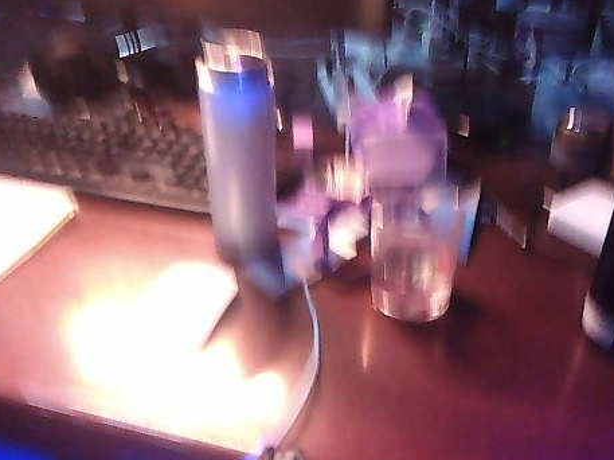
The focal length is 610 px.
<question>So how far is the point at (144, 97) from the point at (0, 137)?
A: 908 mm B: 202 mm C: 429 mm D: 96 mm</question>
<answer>B: 202 mm</answer>
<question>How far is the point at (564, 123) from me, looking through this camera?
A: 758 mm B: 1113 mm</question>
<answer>A: 758 mm</answer>
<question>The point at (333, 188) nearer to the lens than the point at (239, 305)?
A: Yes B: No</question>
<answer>B: No</answer>
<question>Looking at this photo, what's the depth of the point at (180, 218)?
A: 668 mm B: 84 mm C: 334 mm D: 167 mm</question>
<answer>A: 668 mm</answer>
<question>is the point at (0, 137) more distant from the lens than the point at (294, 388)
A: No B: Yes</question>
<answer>B: Yes</answer>
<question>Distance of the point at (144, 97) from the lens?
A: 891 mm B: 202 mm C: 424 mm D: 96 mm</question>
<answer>A: 891 mm</answer>
